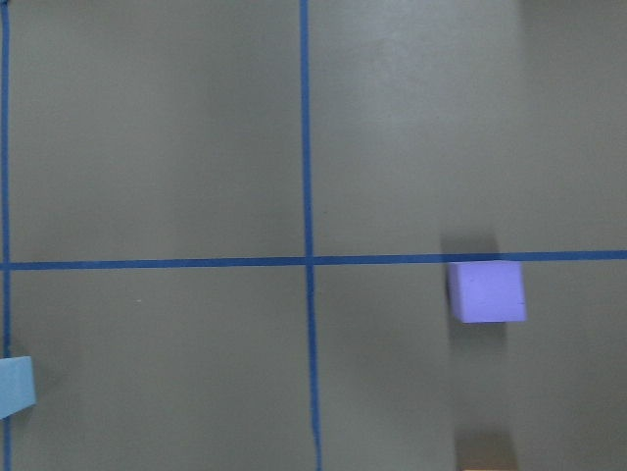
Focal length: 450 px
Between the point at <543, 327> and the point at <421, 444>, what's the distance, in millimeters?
190

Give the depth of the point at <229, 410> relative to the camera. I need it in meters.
0.538

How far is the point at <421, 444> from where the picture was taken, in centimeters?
51.3

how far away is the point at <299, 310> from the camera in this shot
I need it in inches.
21.1

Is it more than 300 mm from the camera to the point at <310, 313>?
yes

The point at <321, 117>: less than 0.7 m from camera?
yes

